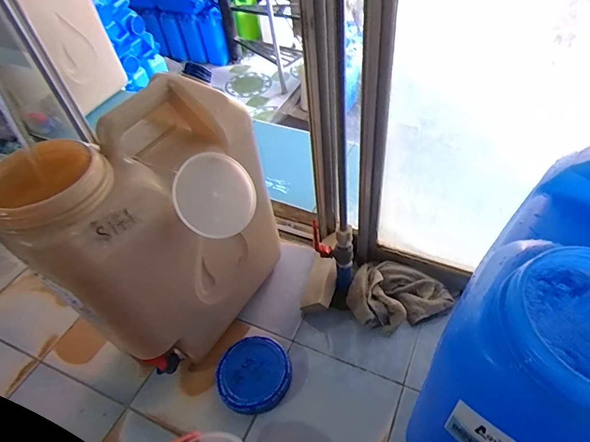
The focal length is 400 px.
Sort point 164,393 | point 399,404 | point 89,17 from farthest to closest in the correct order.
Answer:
point 89,17 → point 164,393 → point 399,404

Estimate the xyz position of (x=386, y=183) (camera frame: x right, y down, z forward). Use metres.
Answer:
(0.150, -0.062, 0.642)

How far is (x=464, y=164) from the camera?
21.88 inches

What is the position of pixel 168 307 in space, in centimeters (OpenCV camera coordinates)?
(-17.5, 12.0, 57.0)

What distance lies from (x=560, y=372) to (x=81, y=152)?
55.4cm

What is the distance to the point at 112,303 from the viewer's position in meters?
0.499

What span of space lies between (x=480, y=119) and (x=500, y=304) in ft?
1.057

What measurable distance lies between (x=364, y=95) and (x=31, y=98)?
1.129 metres

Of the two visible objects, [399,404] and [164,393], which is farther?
[164,393]

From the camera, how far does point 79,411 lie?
2.292 ft

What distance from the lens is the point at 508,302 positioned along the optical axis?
276 millimetres

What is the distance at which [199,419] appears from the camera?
665mm

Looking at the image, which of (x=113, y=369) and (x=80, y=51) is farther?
(x=80, y=51)

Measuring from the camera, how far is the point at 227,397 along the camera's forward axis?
2.124ft

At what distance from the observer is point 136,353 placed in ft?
1.890

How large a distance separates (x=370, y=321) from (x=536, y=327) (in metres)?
0.450

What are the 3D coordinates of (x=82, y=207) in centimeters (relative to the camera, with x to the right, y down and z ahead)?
(-21.8, -1.4, 43.1)

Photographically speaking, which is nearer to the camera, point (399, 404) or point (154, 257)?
point (154, 257)

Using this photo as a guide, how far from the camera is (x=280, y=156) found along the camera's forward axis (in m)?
1.279

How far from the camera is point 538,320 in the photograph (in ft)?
0.868

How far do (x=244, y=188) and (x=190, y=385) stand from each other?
371 mm

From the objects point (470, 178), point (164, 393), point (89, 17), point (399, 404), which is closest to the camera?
point (470, 178)

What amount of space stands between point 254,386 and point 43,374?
16.38 inches
